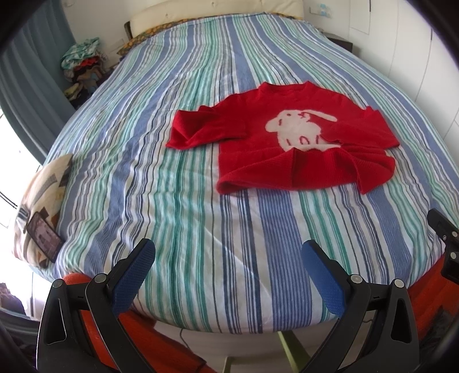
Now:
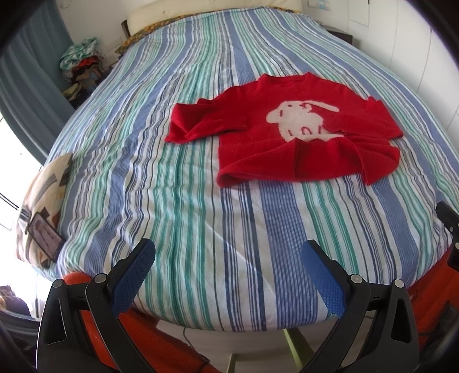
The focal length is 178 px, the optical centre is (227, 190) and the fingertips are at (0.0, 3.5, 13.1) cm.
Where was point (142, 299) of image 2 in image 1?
[141, 300]
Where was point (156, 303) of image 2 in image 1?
[155, 304]
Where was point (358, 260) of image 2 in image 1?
[351, 266]
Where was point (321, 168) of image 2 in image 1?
[317, 177]
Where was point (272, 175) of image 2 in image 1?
[270, 183]
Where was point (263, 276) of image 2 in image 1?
[260, 280]
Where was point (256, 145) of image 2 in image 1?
[255, 154]
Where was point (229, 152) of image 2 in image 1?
[228, 159]
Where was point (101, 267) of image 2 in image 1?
[101, 269]
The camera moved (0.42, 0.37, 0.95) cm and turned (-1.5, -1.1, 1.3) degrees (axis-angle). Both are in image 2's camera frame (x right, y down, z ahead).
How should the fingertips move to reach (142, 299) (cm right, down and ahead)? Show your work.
Same point in image 1: (141, 300)
Lens distortion: too large to triangulate
Depth ≈ 20.1 cm
Right of the camera ≈ -12.5 cm
Down from the camera ≈ 15.8 cm
From the fingertips = (right, down, depth) - fingertips = (-12.5, 15.8, 20.1) - (0.0, 3.5, 13.1) = (-12.5, 12.3, 7.0) cm
Would closing now pinch that exact spot? no
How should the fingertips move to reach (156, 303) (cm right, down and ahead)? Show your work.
Same point in image 1: (155, 304)
Lens distortion: too large to triangulate
Depth ≈ 19.9 cm
Right of the camera ≈ -10.1 cm
Down from the camera ≈ 15.8 cm
From the fingertips = (right, down, depth) - fingertips = (-10.1, 15.8, 19.9) - (0.0, 3.5, 13.1) = (-10.1, 12.3, 6.8) cm
Would closing now pinch that exact spot? no
